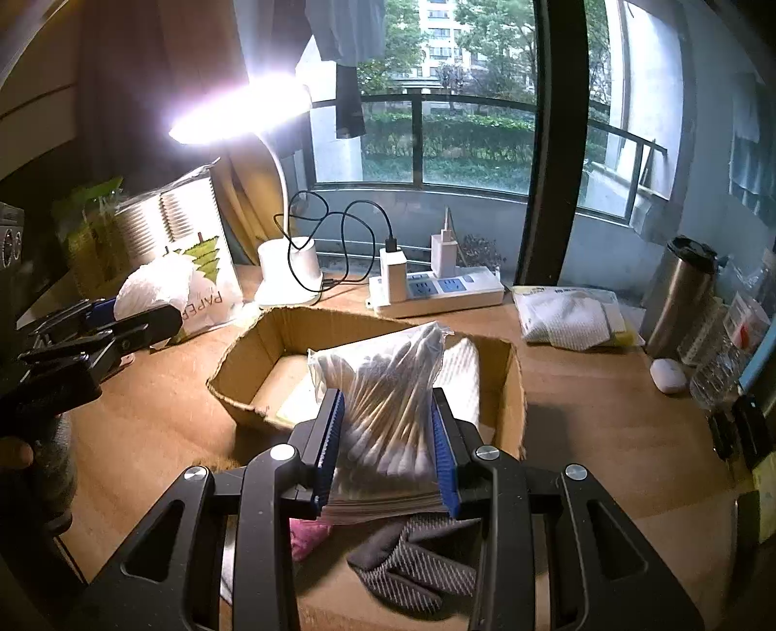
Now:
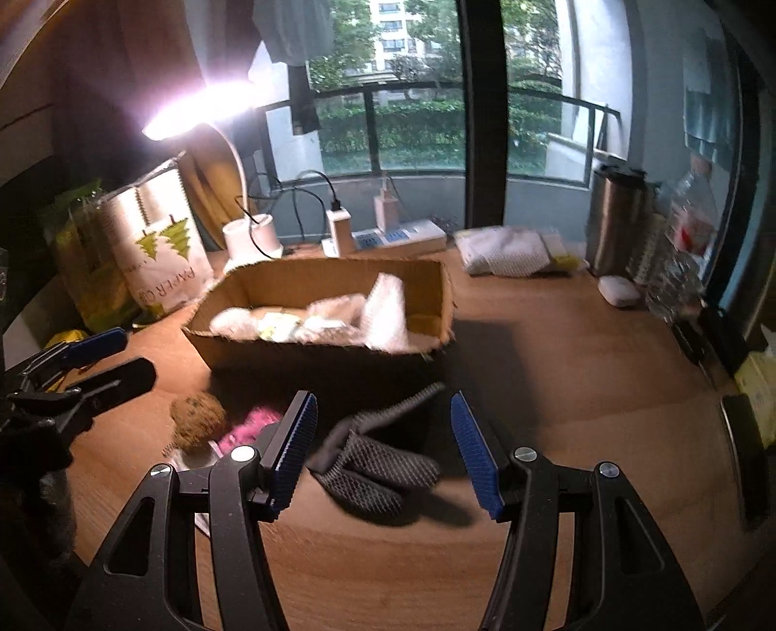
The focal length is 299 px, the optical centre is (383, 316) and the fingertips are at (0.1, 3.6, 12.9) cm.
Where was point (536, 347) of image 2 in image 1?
[585, 438]
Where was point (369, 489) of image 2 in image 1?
[411, 591]
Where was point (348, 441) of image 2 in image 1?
[396, 548]
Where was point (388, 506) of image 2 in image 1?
[427, 606]
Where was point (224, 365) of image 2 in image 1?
[253, 426]
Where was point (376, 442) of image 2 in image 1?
[426, 552]
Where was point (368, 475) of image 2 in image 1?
[413, 580]
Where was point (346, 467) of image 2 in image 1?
[391, 571]
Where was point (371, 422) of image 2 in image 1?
[423, 532]
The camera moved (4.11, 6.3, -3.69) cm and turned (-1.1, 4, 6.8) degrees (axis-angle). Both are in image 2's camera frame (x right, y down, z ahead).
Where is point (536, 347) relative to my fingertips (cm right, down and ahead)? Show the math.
Match in image 1: (585, 438)
Lens distortion: too large to triangulate
Depth by eye ~ 28.2 cm
Right of the camera ~ 15.9 cm
Down from the camera ~ 3.2 cm
From the fingertips = (right, down, depth) - fingertips = (15.9, 3.2, 28.2) - (0.1, 3.6, 12.9) = (15.8, -0.4, 15.3) cm
Between the fingers? no
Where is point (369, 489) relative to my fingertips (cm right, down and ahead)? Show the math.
Match in image 1: (411, 591)
Lens distortion: too large to triangulate
Depth by eye ~ 18.1 cm
Right of the camera ~ -1.0 cm
Down from the camera ~ 11.9 cm
From the fingertips = (right, down, depth) - fingertips = (-1.0, 11.9, 18.1) - (0.1, 3.6, 12.9) = (-1.1, 8.3, 5.2) cm
Between the fingers? no
